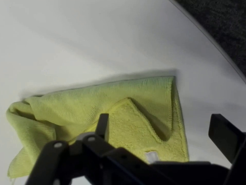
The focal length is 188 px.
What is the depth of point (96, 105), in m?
0.235
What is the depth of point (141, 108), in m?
0.223
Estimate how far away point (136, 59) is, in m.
0.205
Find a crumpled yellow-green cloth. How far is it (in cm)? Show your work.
Position in the image: (80, 105)
Endpoints: (17, 134), (182, 117)
Span in the image = √((182 - 17)² + (134 - 117)²) = 166 px
Physical span ≈ 20.7 cm
Depth = focal length × physical span / span in the image = 188 × 20.7 / 166 = 23.4 cm
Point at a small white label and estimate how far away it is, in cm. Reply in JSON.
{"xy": [151, 156], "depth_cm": 26.4}
